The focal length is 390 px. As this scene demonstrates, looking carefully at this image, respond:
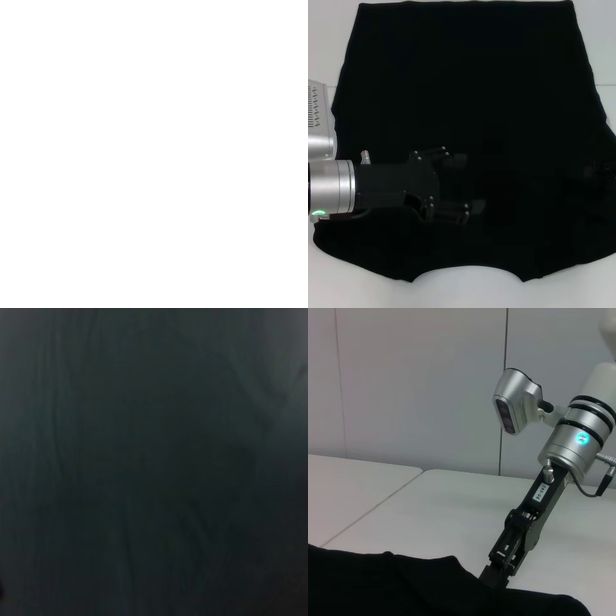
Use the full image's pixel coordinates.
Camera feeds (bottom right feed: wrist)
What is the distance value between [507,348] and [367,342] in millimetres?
298

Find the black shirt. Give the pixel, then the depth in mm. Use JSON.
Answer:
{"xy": [366, 584], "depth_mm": 442}

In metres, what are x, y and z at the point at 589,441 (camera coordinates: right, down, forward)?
(0.146, -0.024, 0.445)

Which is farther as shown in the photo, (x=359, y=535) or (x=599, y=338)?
(x=599, y=338)

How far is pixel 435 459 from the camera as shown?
88.2cm

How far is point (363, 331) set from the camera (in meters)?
0.832

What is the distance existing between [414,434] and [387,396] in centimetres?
10.1

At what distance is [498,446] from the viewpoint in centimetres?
83.5

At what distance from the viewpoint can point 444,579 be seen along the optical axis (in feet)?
1.462

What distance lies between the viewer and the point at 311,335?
86.3 cm

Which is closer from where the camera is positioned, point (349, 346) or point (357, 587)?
point (357, 587)

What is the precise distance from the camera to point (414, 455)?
0.892 meters

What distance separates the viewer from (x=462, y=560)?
51.0 cm

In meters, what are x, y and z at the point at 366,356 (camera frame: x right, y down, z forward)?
(-0.205, -0.226, 0.848)

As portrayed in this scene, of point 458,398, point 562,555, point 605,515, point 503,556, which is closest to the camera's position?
point 503,556

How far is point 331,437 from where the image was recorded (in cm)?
93.1

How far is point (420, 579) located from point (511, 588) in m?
0.103

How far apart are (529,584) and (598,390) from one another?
0.243 metres
